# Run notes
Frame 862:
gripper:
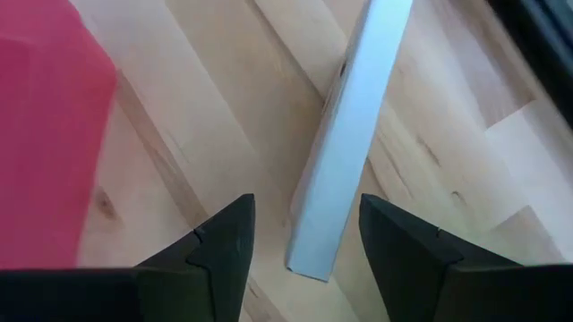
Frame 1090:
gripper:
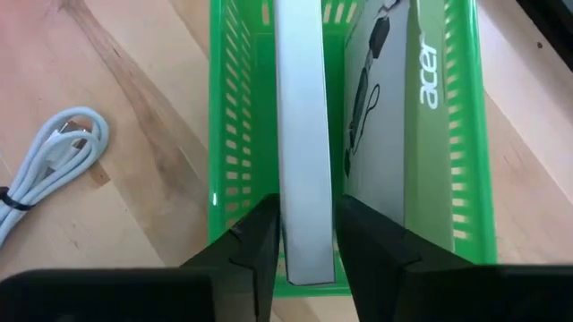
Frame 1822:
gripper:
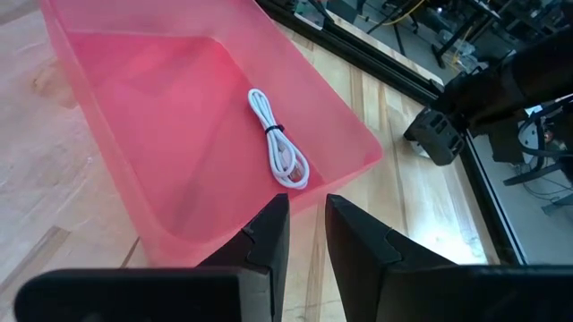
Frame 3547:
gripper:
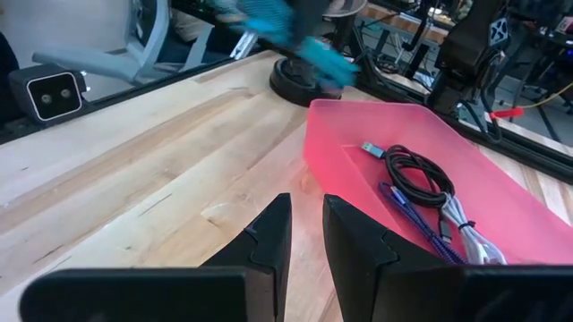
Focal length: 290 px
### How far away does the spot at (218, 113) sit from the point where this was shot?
39.2 cm

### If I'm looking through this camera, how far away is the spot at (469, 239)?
30.1 cm

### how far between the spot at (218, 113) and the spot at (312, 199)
17.8 cm

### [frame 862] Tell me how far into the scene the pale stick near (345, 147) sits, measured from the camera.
9.4 cm

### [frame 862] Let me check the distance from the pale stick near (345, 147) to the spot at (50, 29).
12.5 cm

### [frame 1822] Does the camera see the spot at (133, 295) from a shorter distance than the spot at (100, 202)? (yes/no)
yes

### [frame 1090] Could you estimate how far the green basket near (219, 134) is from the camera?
11.8 cm

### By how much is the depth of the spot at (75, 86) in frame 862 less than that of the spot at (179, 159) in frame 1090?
3.6 cm

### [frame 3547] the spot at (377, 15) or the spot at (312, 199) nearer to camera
the spot at (312, 199)

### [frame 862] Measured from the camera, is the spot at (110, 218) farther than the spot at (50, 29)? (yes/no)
yes

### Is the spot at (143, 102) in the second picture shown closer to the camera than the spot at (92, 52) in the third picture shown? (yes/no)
yes

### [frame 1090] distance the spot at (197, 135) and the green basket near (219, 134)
6.2 cm

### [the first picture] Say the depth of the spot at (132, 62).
17.8 cm

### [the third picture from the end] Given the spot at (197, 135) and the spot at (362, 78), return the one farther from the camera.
the spot at (197, 135)

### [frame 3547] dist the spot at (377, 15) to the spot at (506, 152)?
121.1 cm

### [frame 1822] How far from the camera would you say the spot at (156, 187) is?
20.4 cm

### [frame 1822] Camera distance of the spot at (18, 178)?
17.0 cm

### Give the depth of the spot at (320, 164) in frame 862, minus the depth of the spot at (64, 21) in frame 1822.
-15.2 cm

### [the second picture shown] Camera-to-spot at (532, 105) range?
17.8 cm

